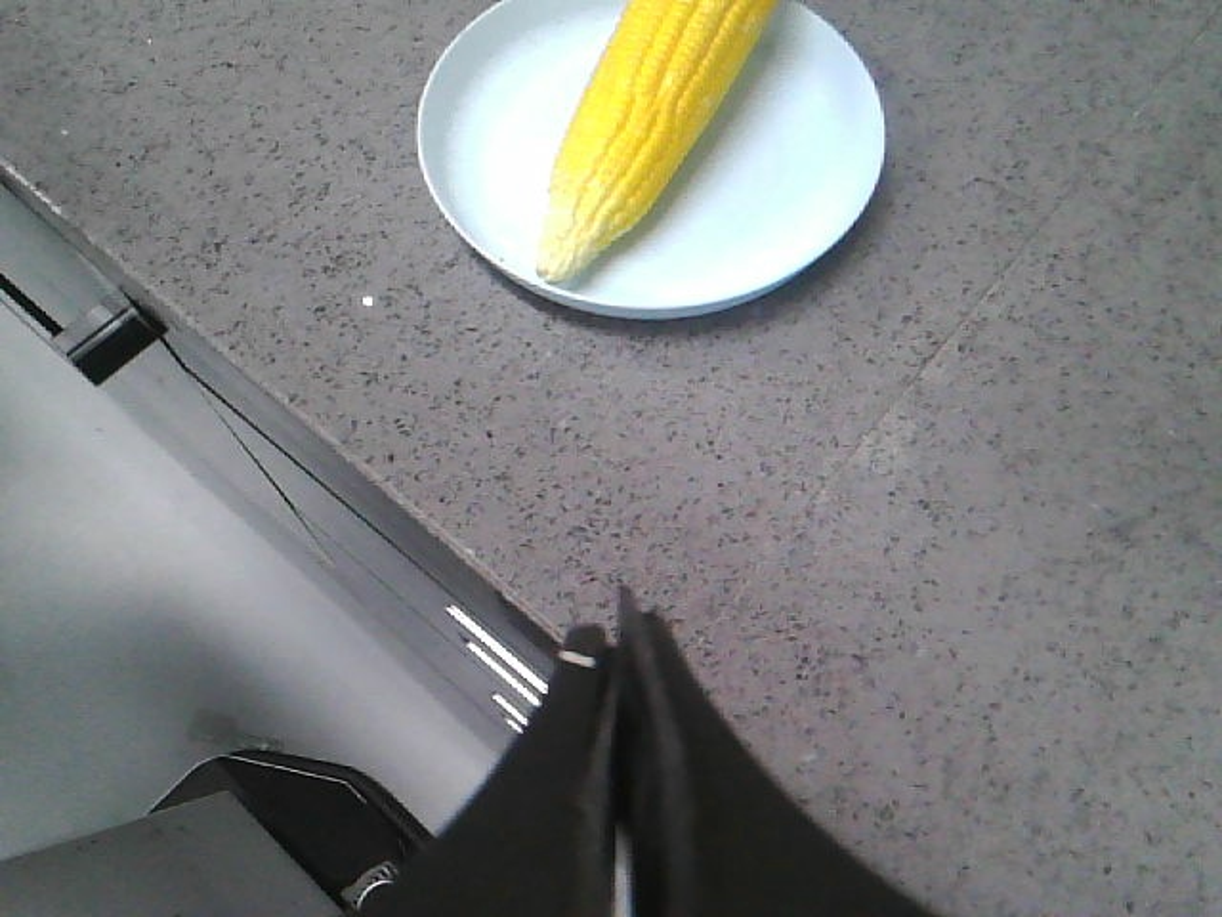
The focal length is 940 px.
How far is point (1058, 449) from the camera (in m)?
0.328
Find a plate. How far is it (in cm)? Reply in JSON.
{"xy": [778, 176], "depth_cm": 38.5}
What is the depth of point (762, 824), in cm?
7.2
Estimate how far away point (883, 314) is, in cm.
35.6
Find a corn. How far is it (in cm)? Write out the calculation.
Position in the image: (673, 62)
Edge pixels: (581, 100), (687, 153)
Span in the image = sqrt((687 - 581)**2 + (153 - 100)**2) = 119 px
Real span ~ 4.4 cm
Depth = focal length * real span / span in the image = 940 * 4.4 / 119 = 34.8 cm
